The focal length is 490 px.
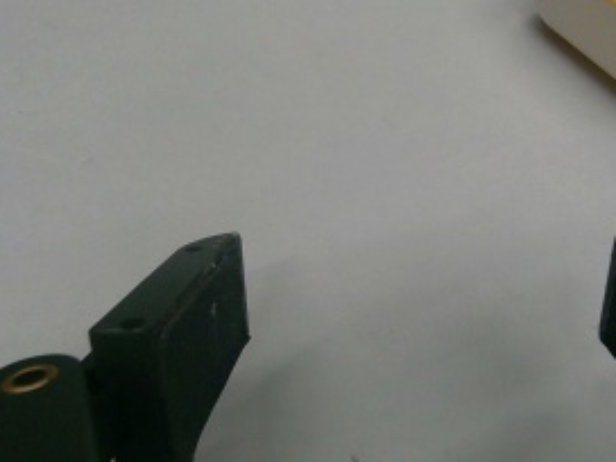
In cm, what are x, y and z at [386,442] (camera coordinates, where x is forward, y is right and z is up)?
(13.0, 2.1, -5.7)

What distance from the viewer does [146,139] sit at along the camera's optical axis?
204mm

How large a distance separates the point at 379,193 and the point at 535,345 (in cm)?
7.8

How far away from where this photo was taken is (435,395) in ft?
0.45

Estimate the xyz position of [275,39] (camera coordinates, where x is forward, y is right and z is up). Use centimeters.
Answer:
(25.0, -1.5, 9.5)

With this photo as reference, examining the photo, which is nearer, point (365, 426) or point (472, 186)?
point (365, 426)

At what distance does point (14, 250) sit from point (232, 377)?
0.07 metres

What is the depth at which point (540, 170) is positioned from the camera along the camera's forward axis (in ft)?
0.62

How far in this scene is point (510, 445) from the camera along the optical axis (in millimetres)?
128

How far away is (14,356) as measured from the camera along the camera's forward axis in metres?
0.13

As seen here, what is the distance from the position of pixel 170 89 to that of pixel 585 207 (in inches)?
7.14

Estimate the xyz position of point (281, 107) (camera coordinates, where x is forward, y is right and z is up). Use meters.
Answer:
(0.217, -0.010, 0.053)

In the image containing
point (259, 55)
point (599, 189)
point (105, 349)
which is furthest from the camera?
point (259, 55)

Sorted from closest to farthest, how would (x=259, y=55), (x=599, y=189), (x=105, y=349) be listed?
(x=105, y=349) < (x=599, y=189) < (x=259, y=55)

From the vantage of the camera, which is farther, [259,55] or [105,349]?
[259,55]

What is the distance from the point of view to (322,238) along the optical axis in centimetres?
17.3

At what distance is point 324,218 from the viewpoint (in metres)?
0.18

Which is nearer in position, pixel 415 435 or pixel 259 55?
pixel 415 435

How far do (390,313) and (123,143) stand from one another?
125 mm

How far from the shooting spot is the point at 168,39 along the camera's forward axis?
24.9cm

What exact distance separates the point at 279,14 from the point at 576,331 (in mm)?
213

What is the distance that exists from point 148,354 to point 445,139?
16.7 centimetres

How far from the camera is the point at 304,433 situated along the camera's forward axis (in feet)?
0.44
